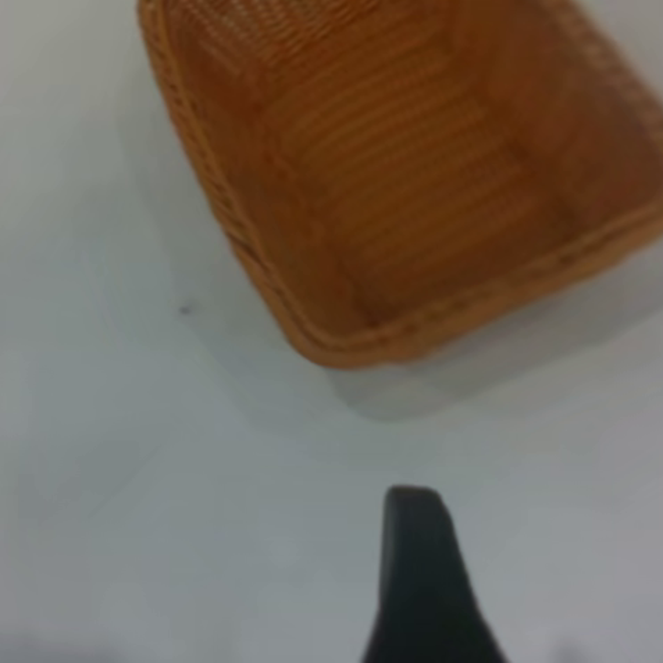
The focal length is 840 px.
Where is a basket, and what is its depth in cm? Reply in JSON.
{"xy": [420, 163], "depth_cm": 50.1}
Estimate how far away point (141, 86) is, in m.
0.614
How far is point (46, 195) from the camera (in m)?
0.604
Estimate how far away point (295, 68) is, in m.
0.549
